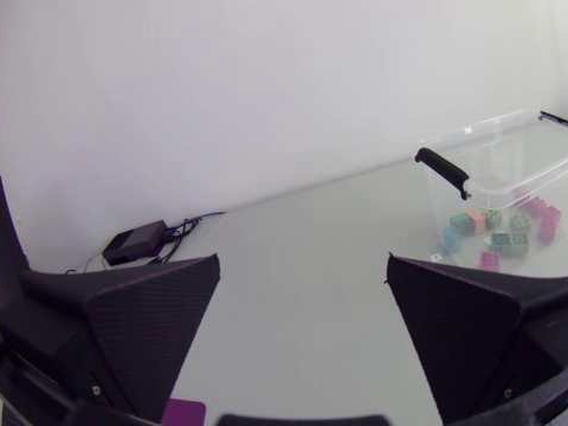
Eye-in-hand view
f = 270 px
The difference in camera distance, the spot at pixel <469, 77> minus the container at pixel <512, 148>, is 21.2 cm.
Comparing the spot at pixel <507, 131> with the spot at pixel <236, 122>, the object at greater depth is the spot at pixel <236, 122>.
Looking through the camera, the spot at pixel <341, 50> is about 55.9 cm away.
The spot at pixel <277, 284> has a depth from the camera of 47.1 cm.
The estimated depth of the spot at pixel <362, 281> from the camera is 40.7 cm.
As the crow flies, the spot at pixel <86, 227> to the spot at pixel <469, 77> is 145.4 cm.
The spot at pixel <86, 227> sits 89.5 cm from the camera.
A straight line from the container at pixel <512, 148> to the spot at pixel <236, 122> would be 64.3 cm long.
